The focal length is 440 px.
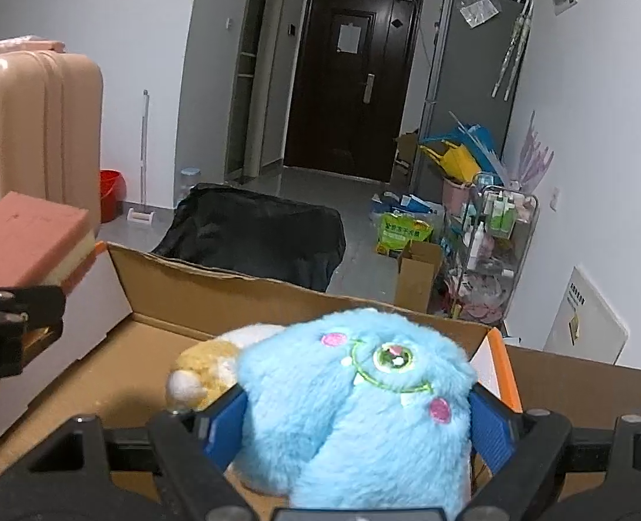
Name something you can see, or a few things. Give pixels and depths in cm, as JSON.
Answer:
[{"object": "blue plush toy", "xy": [359, 404], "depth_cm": 12.0}, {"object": "box", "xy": [253, 289], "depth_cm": 33.1}]

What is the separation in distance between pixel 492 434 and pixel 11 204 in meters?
0.251

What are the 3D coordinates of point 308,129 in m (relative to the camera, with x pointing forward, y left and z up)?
(4.628, 0.143, 1.428)

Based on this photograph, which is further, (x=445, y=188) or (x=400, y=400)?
(x=445, y=188)

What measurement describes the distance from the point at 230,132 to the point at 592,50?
276.6 centimetres

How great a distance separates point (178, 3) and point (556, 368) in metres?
2.745

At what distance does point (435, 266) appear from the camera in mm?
1969

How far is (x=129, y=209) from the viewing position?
2809 mm

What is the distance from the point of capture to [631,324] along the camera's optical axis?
2.670ft

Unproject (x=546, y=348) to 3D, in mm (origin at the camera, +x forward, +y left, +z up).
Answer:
(1261, -728, -281)

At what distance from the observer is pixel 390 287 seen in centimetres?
232.0

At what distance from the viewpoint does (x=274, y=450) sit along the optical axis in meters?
0.114

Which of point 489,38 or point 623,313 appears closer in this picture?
point 623,313

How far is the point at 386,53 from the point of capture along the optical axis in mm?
4155

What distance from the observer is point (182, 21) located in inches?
89.89

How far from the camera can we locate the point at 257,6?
3.308m

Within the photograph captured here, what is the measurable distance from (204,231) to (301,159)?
12.178 feet

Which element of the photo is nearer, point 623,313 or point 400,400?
point 400,400
